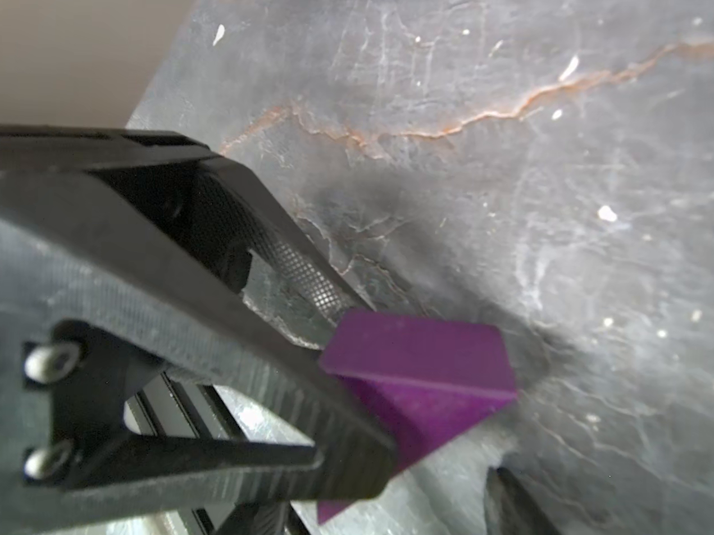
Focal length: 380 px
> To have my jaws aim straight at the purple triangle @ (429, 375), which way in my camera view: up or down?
up
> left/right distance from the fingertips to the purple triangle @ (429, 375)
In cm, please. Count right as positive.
0.8
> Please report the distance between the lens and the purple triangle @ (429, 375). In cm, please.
7.8
